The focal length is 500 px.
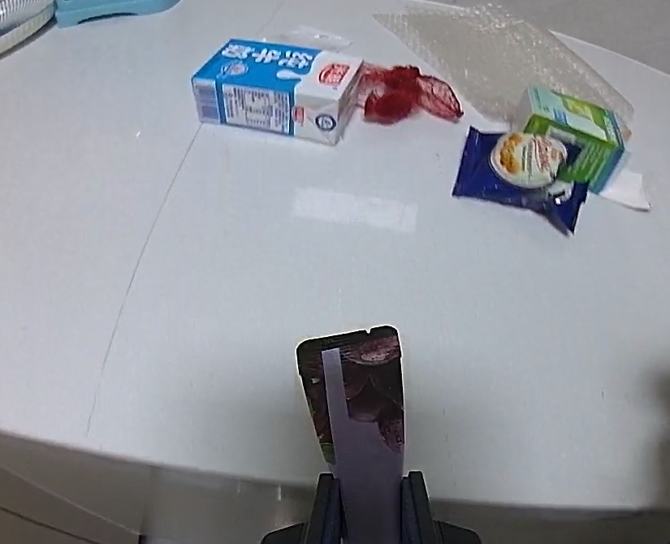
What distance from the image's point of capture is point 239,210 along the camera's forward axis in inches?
11.88

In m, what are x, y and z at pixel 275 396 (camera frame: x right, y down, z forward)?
(-0.028, 0.058, 0.231)

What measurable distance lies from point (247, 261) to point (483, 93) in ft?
0.864

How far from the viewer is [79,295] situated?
0.857 feet

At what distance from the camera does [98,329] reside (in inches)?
9.79

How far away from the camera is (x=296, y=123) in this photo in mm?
336

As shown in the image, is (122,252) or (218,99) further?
(218,99)

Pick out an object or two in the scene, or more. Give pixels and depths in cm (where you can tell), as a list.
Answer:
- scrunched red mesh net (413,95)
- flat purple wrapper (364,433): 11.8 cm

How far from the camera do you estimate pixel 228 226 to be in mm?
294

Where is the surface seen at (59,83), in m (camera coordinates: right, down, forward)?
(-0.262, -0.194, 0.407)

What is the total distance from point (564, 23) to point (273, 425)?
567mm

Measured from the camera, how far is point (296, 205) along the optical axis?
306mm

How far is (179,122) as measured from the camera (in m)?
0.357

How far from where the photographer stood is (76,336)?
246 mm

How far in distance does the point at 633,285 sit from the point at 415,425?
18.4cm

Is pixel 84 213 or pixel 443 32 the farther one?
pixel 443 32

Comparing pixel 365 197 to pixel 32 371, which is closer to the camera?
pixel 32 371

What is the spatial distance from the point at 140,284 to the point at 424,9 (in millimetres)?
444
